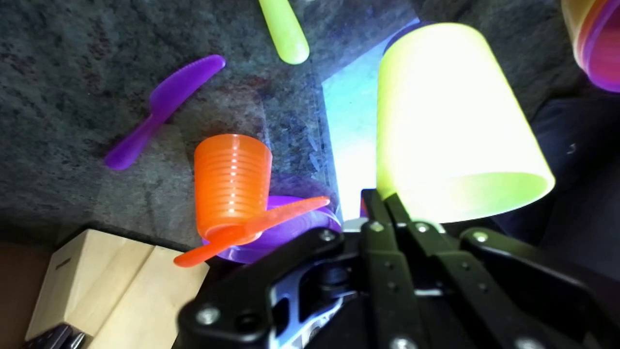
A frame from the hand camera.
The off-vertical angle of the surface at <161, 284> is 3 deg.
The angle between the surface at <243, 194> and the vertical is 7 deg.
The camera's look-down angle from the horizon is 34 deg.
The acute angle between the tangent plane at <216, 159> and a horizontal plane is 80 deg.
